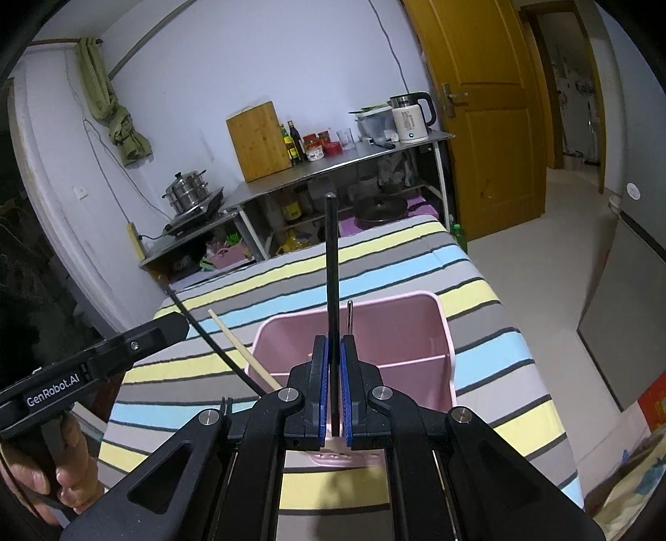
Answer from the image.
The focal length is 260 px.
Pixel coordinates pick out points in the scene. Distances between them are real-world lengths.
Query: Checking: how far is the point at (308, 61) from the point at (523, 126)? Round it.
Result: Approximately 131 centimetres.
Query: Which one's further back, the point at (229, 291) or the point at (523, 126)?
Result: The point at (523, 126).
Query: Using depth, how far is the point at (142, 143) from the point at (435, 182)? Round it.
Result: Approximately 185 centimetres.
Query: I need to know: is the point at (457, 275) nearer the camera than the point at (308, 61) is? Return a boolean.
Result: True
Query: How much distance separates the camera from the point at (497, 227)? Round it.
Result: Approximately 139 centimetres.
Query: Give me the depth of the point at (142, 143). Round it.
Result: Approximately 116 centimetres.
